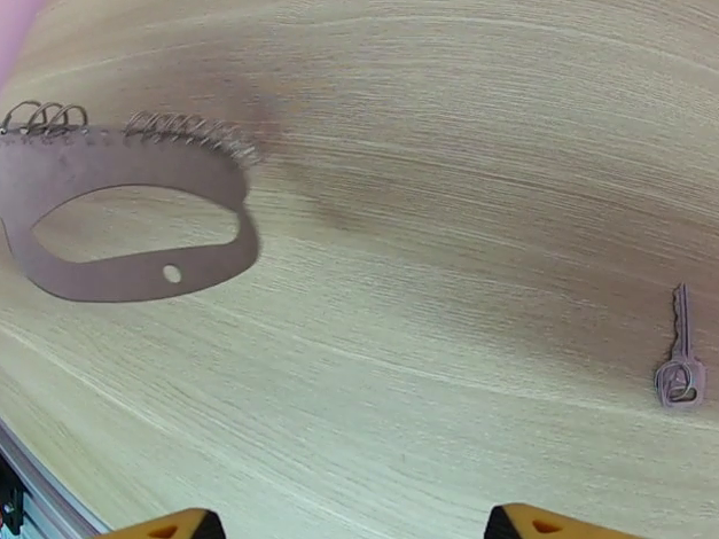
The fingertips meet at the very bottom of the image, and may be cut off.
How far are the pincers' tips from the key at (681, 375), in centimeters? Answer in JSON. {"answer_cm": 15.8}
